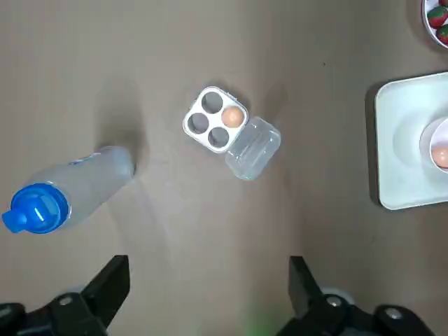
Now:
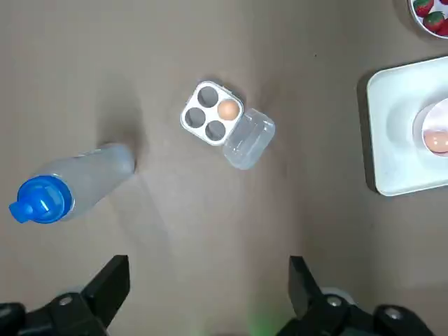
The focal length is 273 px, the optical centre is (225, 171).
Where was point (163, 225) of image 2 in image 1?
[161, 230]
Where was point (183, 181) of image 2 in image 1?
[183, 187]
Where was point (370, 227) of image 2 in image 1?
[372, 240]
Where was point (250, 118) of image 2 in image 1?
[255, 126]
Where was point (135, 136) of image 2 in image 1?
[135, 139]
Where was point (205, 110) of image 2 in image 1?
[209, 116]
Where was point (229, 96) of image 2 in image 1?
[234, 103]
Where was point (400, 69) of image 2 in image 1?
[411, 82]
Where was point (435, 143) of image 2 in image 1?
[442, 158]
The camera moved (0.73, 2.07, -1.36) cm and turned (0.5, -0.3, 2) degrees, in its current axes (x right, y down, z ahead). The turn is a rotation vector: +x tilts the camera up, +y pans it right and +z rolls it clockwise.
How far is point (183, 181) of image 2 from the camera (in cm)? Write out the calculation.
In image 1: (183, 187)
Lens distortion: small
Corrected for the turn = (183, 187) rotated by (-0.5, 0.3, -2) degrees = (185, 191)
Shift in y = 191 − 181 = 10 px
Pixels from centre = 191 − 171 = 20 px
Depth = (focal length × move down − pixels from centre × move ahead) / shift = (273 × 2.07 − 20 × (-1.36)) / 10 = (565.11 − (-27.2)) / 10 = 592.31 / 10 = 59.2 cm
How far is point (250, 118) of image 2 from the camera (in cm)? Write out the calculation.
In image 1: (255, 126)
Lens distortion: small
Corrected for the turn = (255, 126) rotated by (-0.5, 0.3, -2) degrees = (255, 127)
Shift in y = 127 − 118 = 9 px, too small to triangulate
Estimated depth ≈ 52.2 cm
